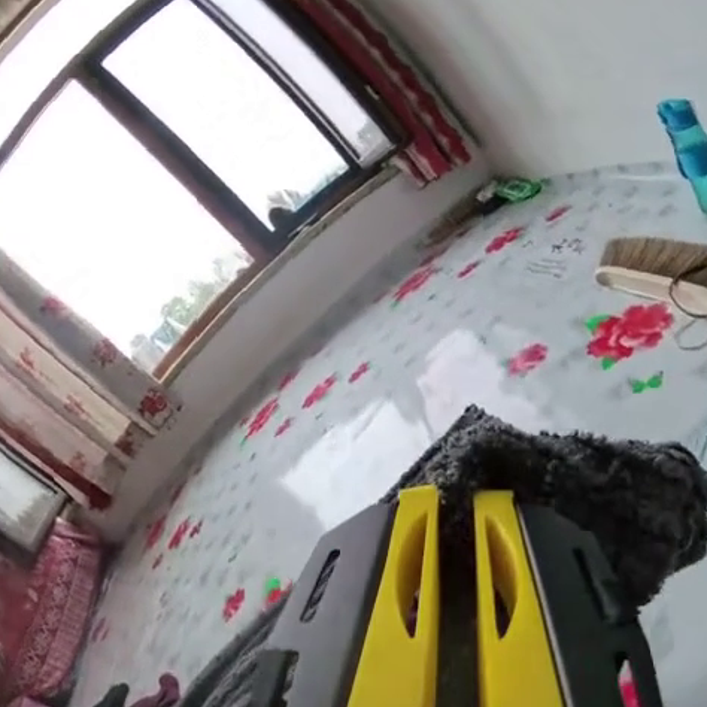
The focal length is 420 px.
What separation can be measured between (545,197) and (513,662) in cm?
181.1

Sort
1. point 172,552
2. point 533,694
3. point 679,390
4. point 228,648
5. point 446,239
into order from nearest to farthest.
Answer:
point 533,694
point 679,390
point 228,648
point 172,552
point 446,239

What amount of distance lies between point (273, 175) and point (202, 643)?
2.08m

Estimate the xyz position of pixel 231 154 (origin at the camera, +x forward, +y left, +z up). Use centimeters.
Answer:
(210.6, 63.5, 103.8)

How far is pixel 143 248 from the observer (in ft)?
6.92

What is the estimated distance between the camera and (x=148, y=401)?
1977 mm

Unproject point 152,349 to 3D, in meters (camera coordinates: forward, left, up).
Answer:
(2.191, 1.065, 0.073)

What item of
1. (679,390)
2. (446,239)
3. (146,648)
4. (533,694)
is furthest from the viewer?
(446,239)

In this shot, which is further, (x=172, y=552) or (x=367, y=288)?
(x=367, y=288)

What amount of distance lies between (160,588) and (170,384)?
104.4 centimetres

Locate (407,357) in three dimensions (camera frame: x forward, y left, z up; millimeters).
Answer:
(1161, -147, -8)

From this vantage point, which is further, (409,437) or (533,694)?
(409,437)

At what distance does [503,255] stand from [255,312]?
1.18 meters

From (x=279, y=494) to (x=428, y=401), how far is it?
18.69 inches

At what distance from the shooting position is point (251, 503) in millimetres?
1153

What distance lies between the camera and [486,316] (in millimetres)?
1036

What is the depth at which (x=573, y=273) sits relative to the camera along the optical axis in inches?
36.53

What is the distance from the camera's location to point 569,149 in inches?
55.44

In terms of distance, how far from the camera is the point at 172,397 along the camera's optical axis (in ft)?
6.59

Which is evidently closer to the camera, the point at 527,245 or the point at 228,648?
the point at 228,648

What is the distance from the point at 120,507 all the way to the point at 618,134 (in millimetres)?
2767

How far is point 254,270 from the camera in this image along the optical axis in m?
2.14

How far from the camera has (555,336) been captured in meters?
0.77
